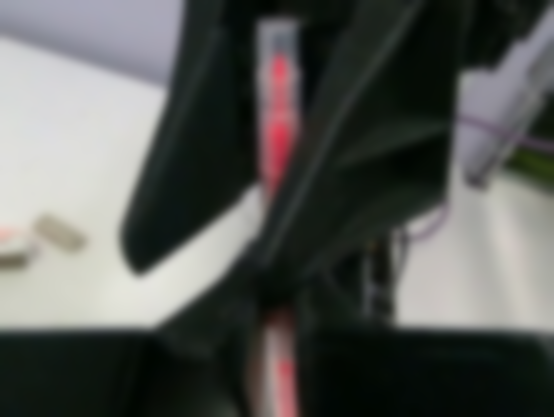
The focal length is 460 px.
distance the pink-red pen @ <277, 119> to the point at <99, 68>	72.3 centimeters
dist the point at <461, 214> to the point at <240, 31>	68.2 centimeters
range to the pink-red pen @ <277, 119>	11.8 centimeters
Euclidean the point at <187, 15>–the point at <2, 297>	41.7 centimeters
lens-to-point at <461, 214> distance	74.0 centimeters
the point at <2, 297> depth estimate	45.1 centimeters
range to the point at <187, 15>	13.6 centimeters
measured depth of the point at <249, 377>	7.8 centimeters
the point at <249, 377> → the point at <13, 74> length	74.9 centimeters
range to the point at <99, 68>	75.2 centimeters
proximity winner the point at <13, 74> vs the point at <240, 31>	the point at <240, 31>
